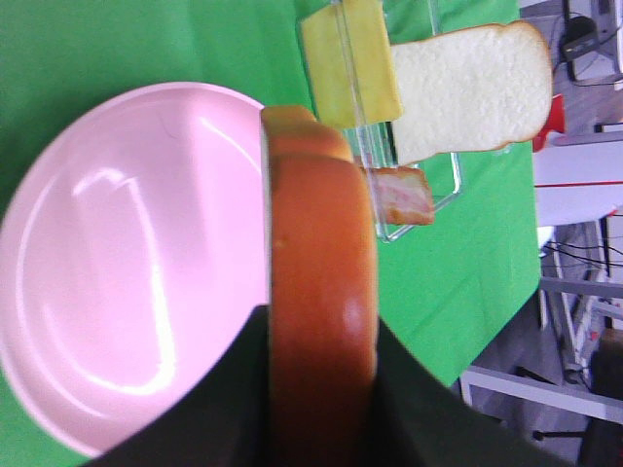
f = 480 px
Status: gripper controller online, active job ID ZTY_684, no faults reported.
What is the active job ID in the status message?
ZTY_684
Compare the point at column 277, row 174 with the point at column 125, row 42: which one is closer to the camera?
The point at column 277, row 174 sits closer.
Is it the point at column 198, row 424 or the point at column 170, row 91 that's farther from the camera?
The point at column 170, row 91, by depth.
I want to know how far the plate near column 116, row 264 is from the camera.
Looks like 0.263 metres.
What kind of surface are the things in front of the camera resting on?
They are resting on a flat green surface.
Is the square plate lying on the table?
The plate on the table is round, not square.
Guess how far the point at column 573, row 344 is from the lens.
Its depth is about 2.707 metres.
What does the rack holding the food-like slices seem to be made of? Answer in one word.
Metal
